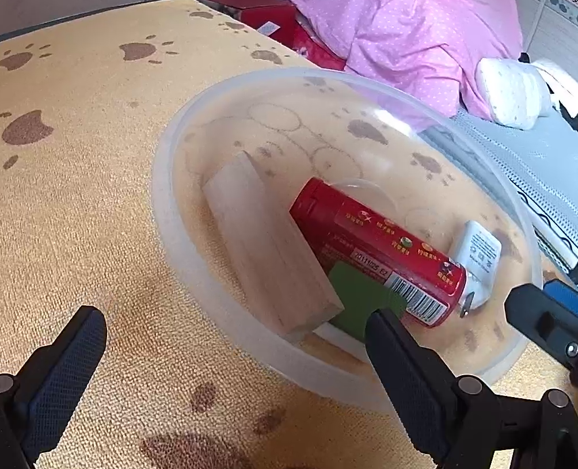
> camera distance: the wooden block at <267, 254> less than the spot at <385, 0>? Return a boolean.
True
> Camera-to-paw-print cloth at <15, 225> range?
14.4 cm or so.
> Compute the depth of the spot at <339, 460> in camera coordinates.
The spot at <339, 460> sits about 12.1 cm away.
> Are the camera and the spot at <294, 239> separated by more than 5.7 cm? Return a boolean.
True
